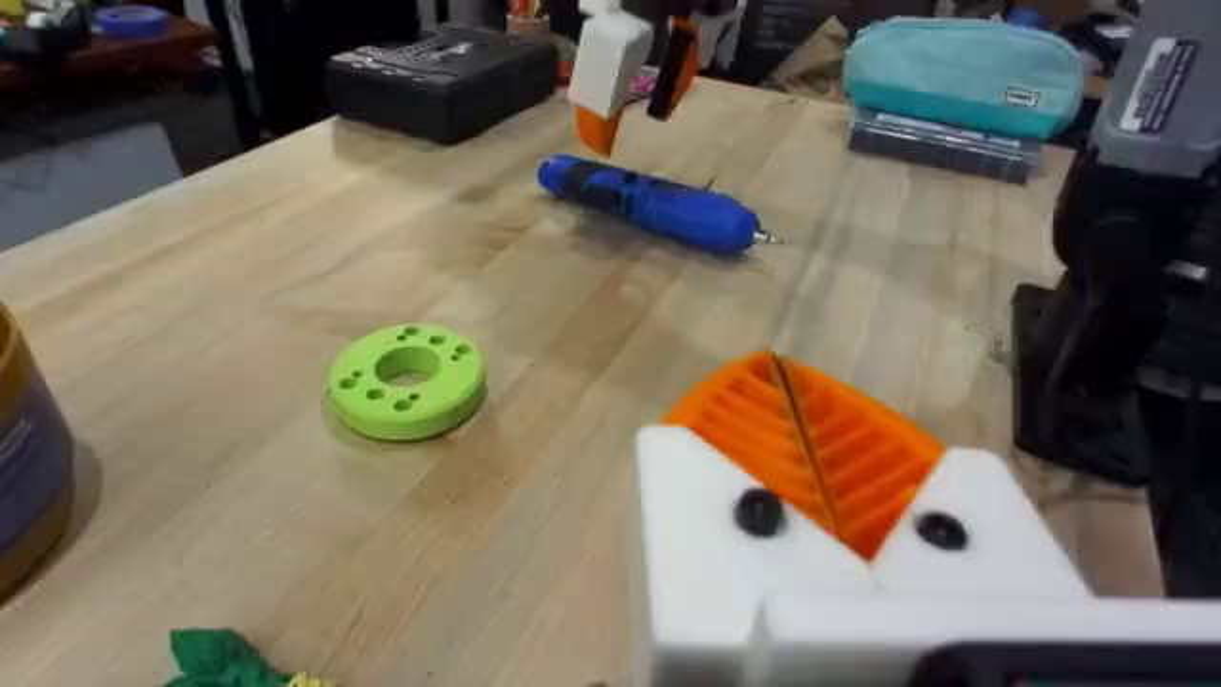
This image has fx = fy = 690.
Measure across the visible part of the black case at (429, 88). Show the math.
Real size ≈ 26.1 cm
Edges: (339, 112), (555, 56)
Size in pixels = √((555 − 339)² + (112 − 56)²) = 223 px
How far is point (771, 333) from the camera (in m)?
0.488
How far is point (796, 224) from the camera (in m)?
0.625
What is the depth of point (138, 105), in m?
1.356
